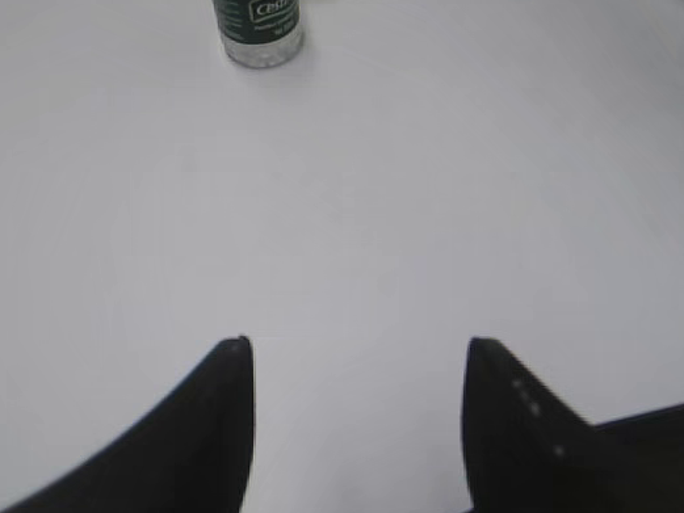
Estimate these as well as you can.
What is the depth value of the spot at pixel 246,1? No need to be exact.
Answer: 403mm
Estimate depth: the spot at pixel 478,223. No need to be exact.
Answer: 392mm
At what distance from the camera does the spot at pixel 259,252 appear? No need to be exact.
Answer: 385mm
